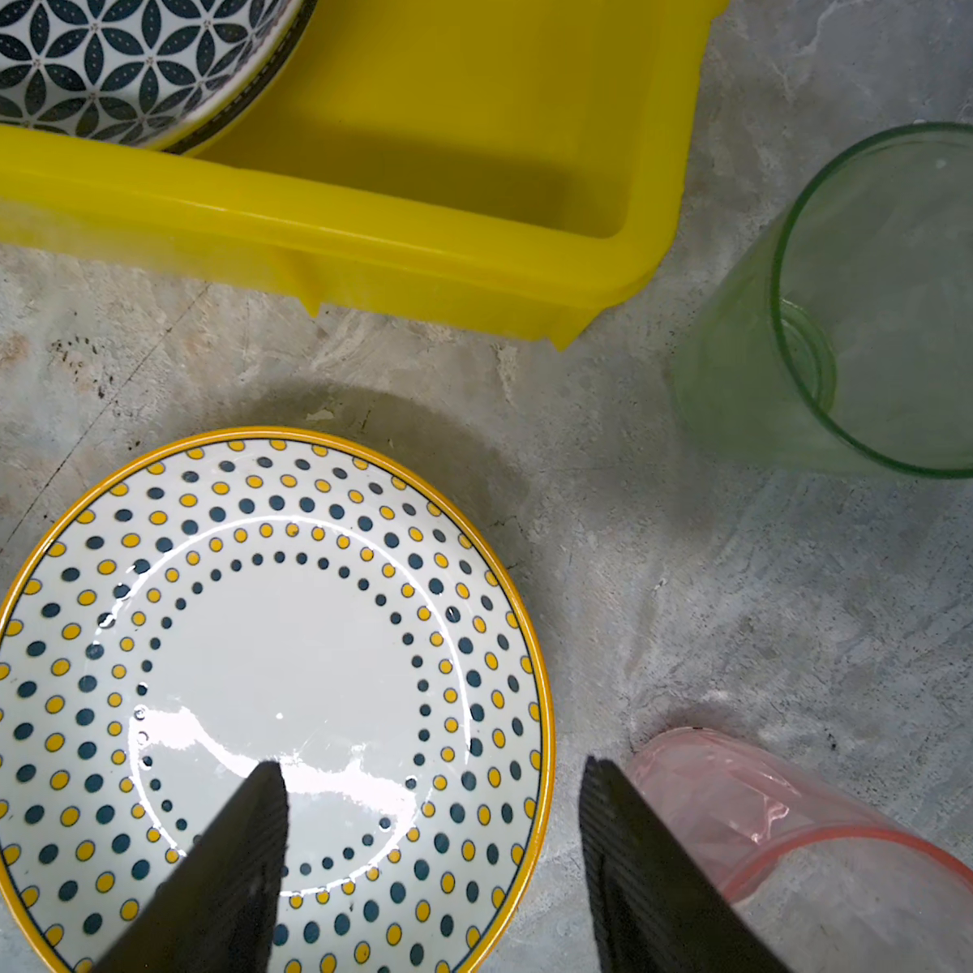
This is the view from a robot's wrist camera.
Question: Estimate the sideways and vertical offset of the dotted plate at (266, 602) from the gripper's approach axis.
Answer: left by 6.4 centimeters and down by 5.3 centimeters

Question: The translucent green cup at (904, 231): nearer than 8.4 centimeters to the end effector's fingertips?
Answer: nope

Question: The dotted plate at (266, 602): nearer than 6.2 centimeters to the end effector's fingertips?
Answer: nope

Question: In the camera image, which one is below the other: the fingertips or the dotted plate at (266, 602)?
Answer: the fingertips

